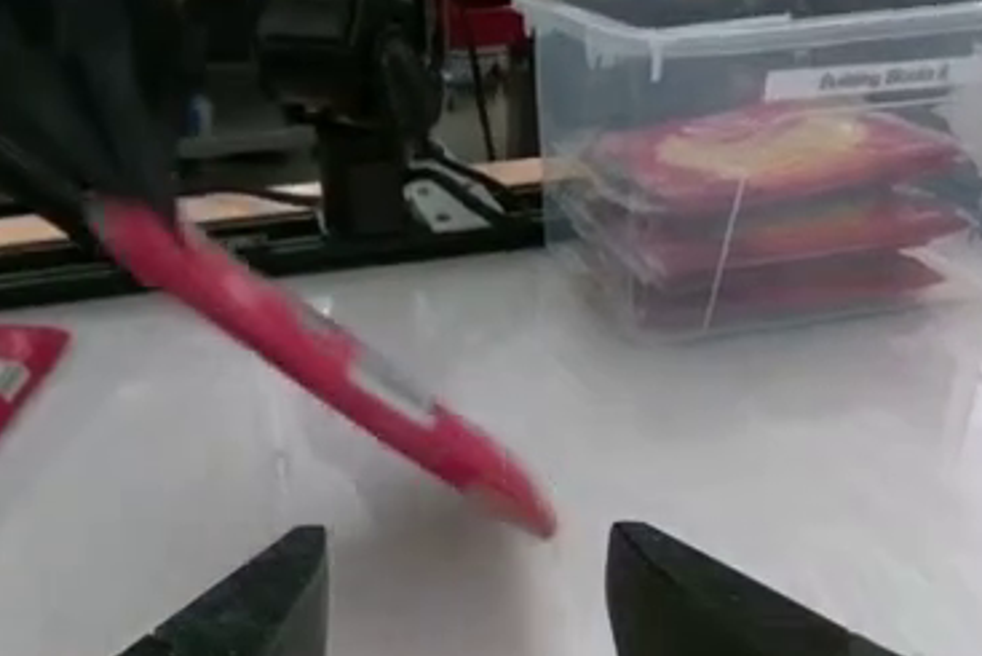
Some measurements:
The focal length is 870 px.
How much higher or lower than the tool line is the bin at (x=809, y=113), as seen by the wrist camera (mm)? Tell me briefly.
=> Roughly 44 millimetres up.
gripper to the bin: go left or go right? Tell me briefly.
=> Right for the bin.
